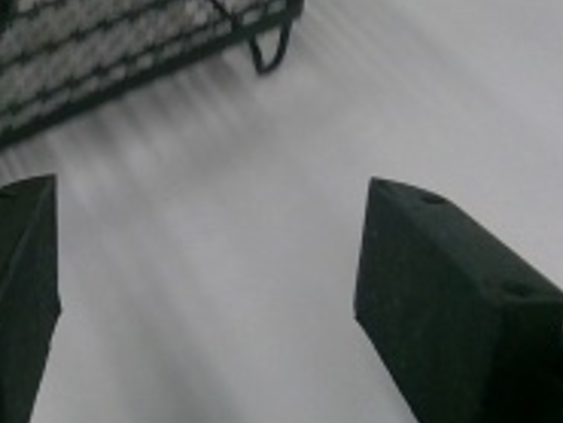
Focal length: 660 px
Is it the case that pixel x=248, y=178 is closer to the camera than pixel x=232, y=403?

No

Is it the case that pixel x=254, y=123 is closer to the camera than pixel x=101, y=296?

No

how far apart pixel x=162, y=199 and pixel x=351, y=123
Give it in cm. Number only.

5.9

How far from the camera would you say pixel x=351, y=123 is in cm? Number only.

19.7

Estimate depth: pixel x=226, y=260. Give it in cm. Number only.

17.1

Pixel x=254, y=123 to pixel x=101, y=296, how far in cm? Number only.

6.8

